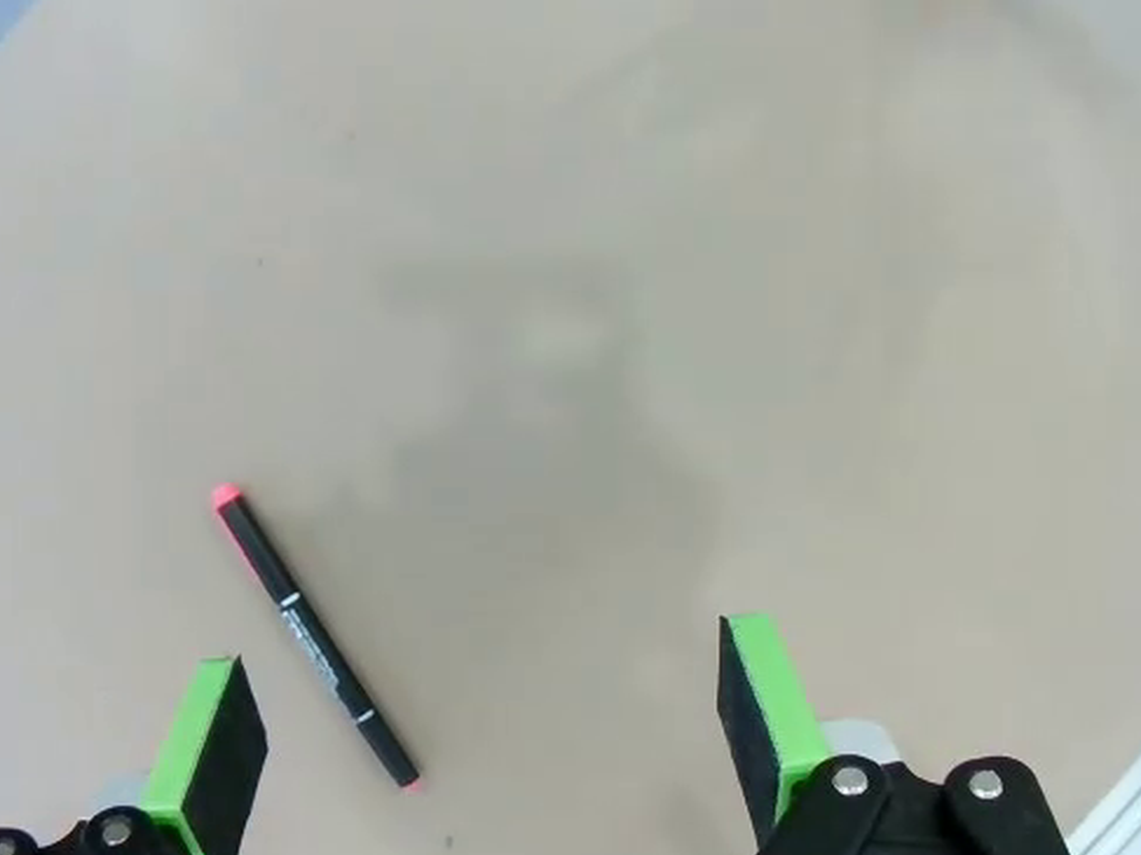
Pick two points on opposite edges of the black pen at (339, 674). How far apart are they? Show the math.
True span ≈ 13.5 cm
Endpoints: (219, 487), (410, 785)
Span in the image = √((410 - 219)² + (785 - 487)²) = 354 px
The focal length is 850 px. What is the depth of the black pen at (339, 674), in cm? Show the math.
Distance from the camera = focal length × true span / span in the image = 850 × 13.5 / 354 = 32.4 cm
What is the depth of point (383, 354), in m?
0.307
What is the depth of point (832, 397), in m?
0.293
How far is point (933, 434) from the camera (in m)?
0.291
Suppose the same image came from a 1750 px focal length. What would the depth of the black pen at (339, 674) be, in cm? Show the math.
Distance from the camera = focal length × true span / span in the image = 1750 × 13.5 / 354 = 66.7 cm
